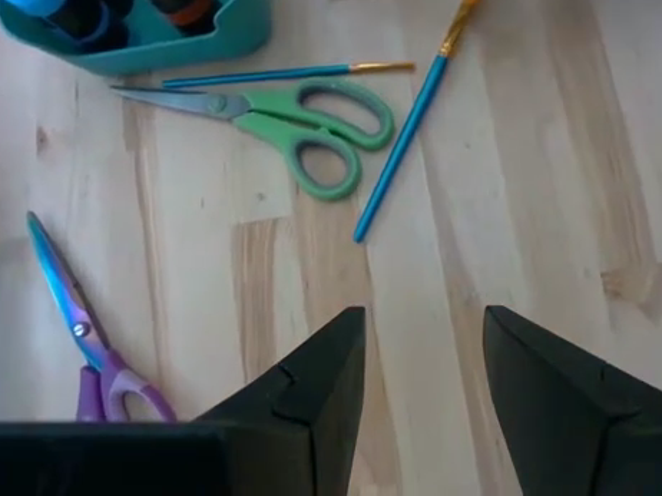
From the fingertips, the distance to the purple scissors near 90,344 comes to 0.268 meters.
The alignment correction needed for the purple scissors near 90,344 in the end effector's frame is 0.195 meters left and 0.104 meters down.
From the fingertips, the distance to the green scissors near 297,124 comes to 0.222 meters.
